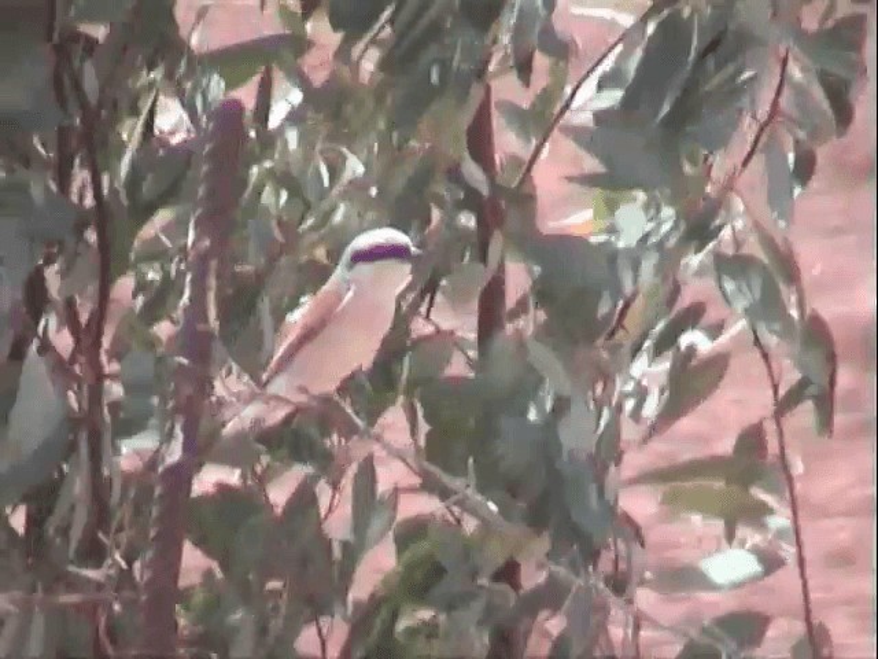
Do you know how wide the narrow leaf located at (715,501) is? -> about 0.017 m
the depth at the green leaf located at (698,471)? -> about 0.955 m
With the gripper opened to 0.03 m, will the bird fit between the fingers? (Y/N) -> N
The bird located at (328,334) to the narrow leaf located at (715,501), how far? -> about 0.225 m
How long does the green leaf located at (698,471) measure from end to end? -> about 0.073 m
